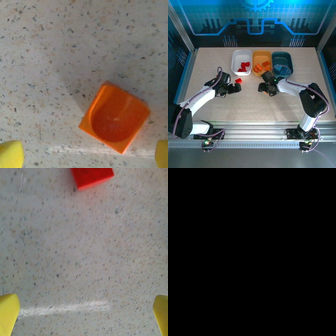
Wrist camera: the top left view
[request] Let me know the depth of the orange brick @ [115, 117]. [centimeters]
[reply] 10.3 cm
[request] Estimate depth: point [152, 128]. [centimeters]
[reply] 11.2 cm
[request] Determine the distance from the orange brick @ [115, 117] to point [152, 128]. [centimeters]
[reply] 2.9 cm
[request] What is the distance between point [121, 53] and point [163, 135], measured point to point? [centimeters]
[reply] 6.1 cm
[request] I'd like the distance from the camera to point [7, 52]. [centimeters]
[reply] 13.3 cm
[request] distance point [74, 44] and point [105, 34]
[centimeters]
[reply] 2.2 cm
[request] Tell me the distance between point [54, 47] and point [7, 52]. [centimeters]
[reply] 4.0 cm
